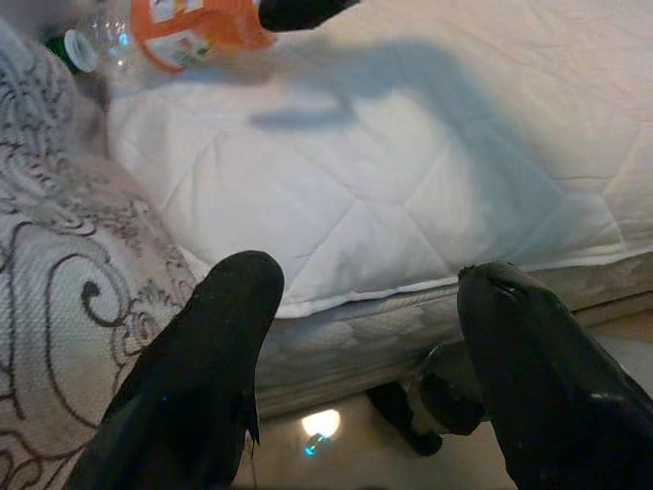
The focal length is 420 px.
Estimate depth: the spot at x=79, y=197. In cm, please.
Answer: Its depth is about 19.4 centimeters.
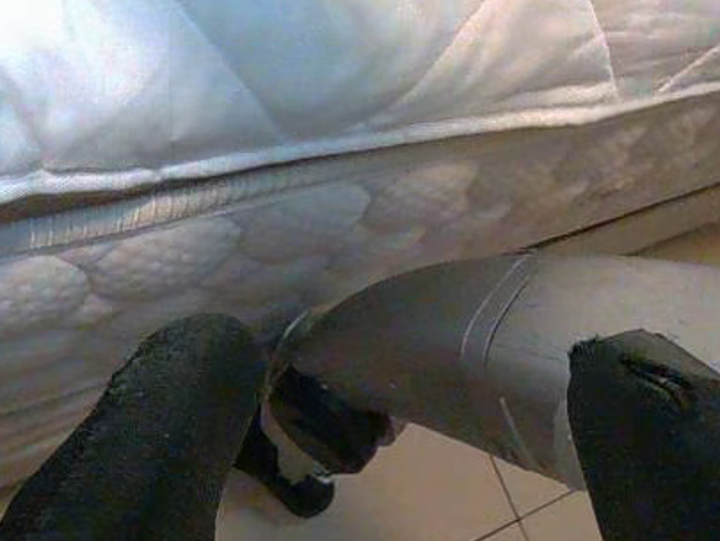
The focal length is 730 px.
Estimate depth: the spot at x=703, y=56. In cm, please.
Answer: Its depth is about 34.9 centimeters.
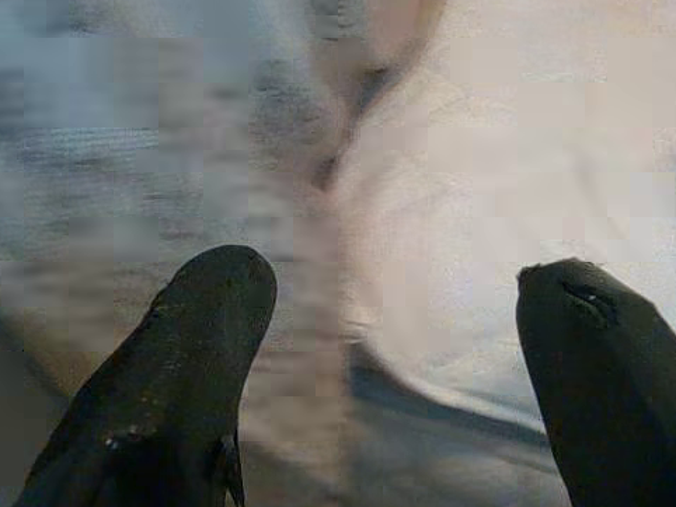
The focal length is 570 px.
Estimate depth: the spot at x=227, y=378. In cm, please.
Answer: Its depth is about 7.8 centimeters.
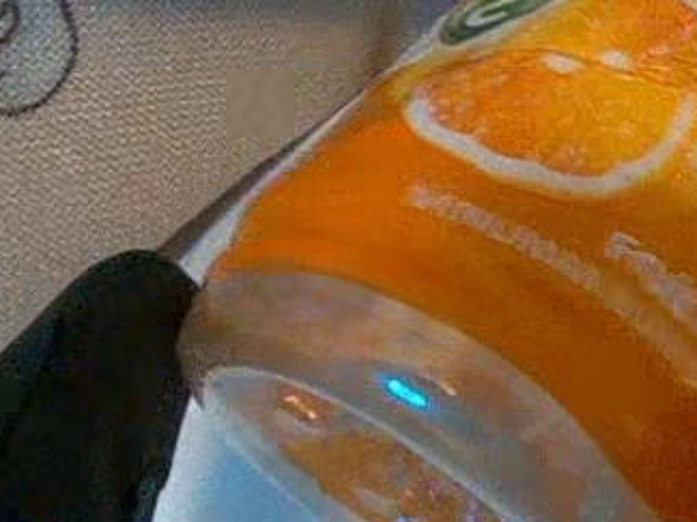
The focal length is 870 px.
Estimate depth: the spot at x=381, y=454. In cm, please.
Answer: Its depth is about 9.0 centimeters.
